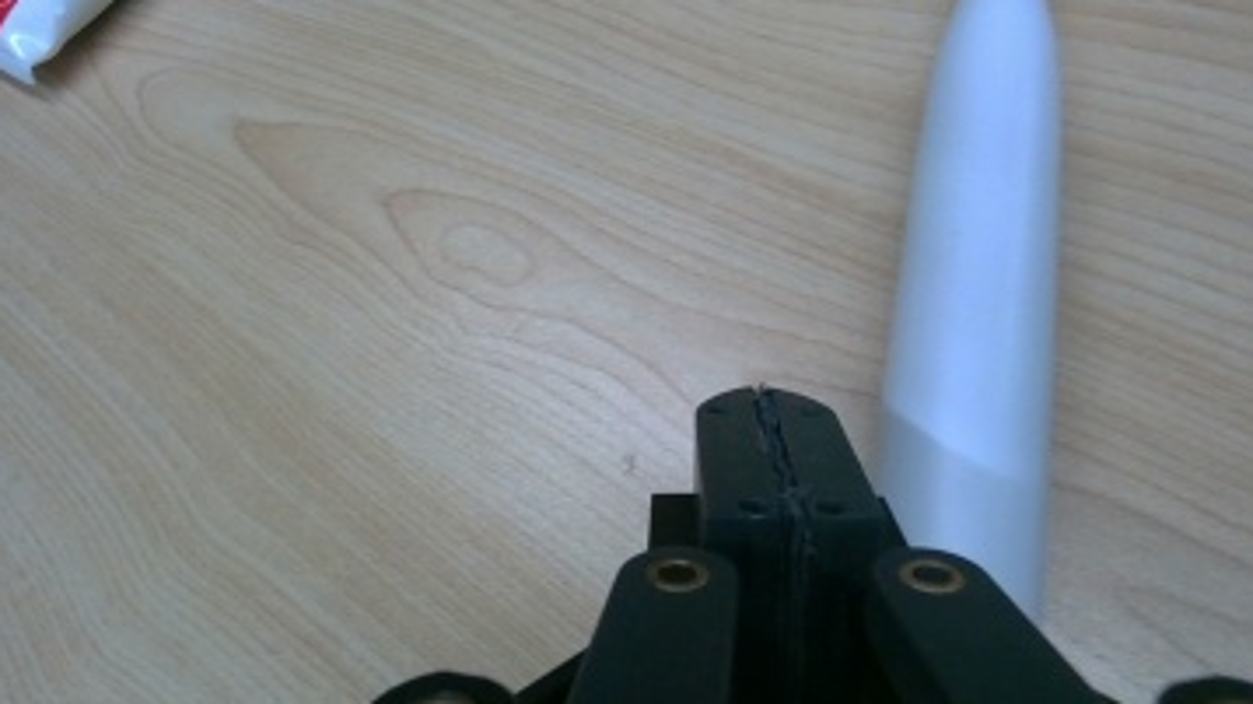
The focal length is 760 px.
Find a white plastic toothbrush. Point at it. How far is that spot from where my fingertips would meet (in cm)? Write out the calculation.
Where the fingertips would meet: at (755, 446), depth ≈ 11.2 cm
White plastic toothbrush: at (978, 281), depth ≈ 12.8 cm
Forward = object depth - fingertip depth = 12.8 - 11.2 = 1.6 cm
Right of the fingertips ≈ 3.9 cm
Down from the fingertips ≈ -2.7 cm
Straight-line distance = √(forward² + right² + down²) = √(1.6² + 3.9² + (-2.7)²) = 5.0 cm
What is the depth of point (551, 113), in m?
0.176
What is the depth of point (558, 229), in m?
0.162
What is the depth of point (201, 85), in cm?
20.3
